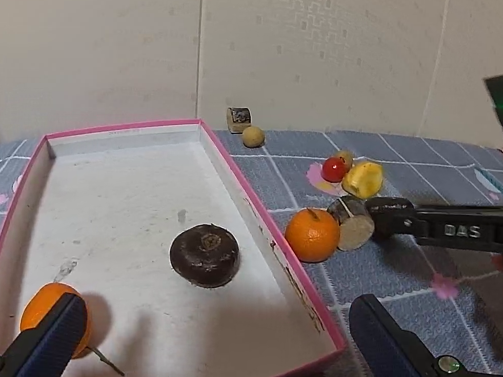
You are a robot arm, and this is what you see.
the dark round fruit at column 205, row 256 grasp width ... 44 mm.
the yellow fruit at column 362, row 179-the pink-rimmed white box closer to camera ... The pink-rimmed white box.
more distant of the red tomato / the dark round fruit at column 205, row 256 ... The red tomato.
